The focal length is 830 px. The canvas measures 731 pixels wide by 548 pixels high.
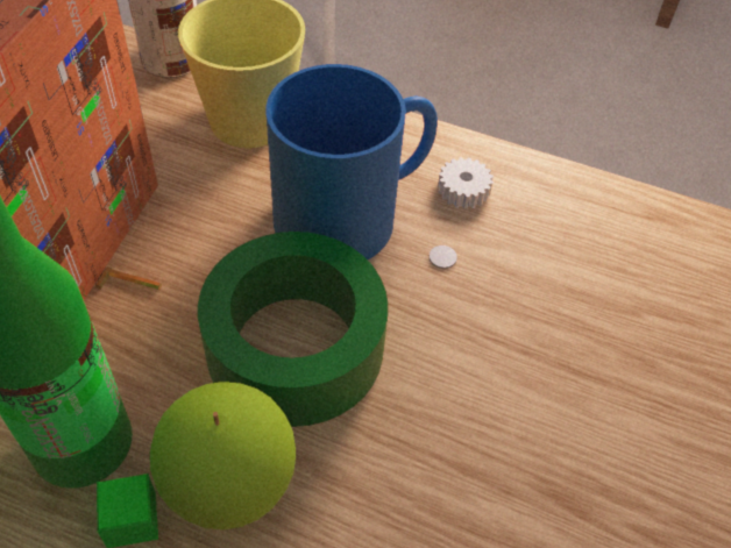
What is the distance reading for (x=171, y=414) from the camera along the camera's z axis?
1.418ft

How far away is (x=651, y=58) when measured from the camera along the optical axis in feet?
6.852

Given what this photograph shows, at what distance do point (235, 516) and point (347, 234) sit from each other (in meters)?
0.206

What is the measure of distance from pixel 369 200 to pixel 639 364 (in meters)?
0.205

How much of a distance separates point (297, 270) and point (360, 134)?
0.118 m

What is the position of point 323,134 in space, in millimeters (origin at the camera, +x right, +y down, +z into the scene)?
(-31, -100, 591)

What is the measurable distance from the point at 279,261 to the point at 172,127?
19.9 cm

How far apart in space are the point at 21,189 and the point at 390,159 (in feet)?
0.714

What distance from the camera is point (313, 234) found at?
1.748ft

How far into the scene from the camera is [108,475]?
476 mm

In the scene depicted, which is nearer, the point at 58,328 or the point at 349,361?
the point at 58,328

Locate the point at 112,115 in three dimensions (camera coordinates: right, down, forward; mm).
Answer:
(-161, -101, 521)

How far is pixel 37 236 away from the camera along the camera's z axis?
0.474 metres

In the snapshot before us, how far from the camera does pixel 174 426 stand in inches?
16.72

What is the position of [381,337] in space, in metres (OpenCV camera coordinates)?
(0.009, 0.038, 0.488)

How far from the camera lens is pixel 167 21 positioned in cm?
64.6

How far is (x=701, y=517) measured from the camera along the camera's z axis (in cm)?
48.0

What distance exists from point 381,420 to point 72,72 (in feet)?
0.896

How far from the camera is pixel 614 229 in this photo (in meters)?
0.611
